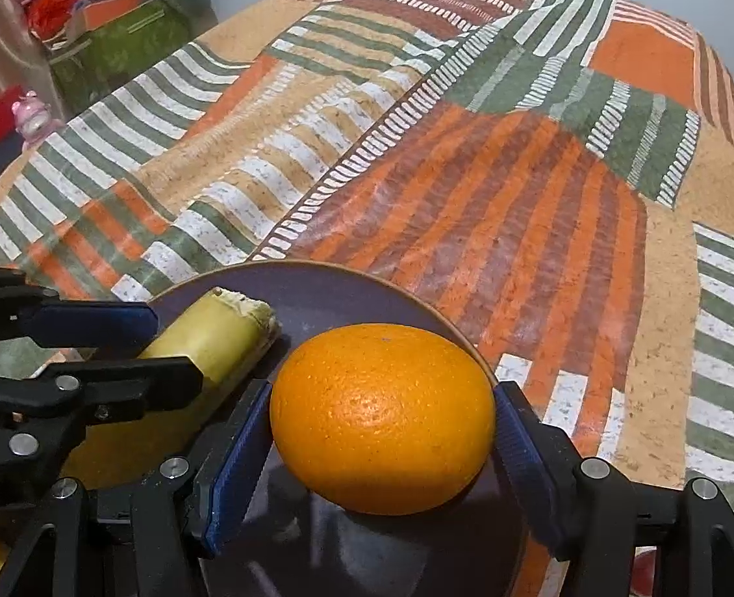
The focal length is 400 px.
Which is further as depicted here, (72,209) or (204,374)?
(72,209)

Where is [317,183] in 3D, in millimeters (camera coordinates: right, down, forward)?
(-30, -69, 234)

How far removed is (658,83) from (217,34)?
45.7cm

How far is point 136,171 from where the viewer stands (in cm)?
24.1

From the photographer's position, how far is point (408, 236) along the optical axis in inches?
7.86

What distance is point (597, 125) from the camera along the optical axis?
237mm

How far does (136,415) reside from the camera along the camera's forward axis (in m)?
0.101

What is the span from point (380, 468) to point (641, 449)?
105 millimetres

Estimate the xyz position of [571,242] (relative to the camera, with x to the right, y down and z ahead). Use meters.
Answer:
(0.104, -0.028, 0.185)

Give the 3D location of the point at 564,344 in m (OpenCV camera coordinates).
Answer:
(0.082, 0.020, 0.154)

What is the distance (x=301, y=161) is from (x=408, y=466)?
19.2 centimetres

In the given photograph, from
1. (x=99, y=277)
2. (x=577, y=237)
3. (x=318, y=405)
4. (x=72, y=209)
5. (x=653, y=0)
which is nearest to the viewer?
(x=318, y=405)

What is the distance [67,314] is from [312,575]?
0.129 m

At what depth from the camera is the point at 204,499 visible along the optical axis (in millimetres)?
68

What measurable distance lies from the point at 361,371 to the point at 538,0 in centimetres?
50.1

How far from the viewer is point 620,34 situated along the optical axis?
0.314 metres

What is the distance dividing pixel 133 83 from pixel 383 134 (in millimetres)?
256

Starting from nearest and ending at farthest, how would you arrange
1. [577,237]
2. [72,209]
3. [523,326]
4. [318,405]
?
[318,405] < [523,326] < [577,237] < [72,209]

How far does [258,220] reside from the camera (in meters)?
0.217

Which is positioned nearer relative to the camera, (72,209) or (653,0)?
(72,209)

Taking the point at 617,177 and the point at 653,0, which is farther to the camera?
the point at 653,0

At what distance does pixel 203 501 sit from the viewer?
0.224ft

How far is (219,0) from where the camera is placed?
1143 millimetres
